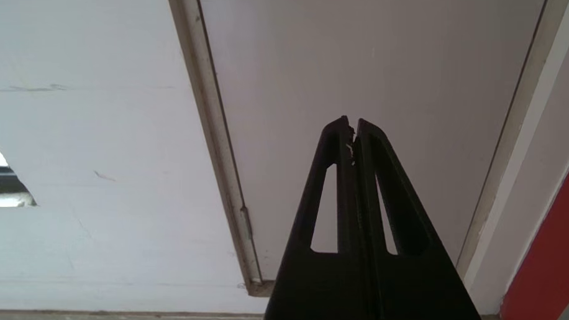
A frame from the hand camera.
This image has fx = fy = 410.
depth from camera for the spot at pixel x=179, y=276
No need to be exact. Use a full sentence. The range from the camera to the spot at pixel x=179, y=276 is 1273 millimeters.
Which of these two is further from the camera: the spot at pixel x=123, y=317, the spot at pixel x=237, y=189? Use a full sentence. Of the spot at pixel x=123, y=317 and the spot at pixel x=237, y=189, the more remote from the camera is the spot at pixel x=123, y=317.
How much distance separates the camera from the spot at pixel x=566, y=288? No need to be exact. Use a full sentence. The distance between the lens and the spot at pixel x=566, y=288 is 806 millimeters.
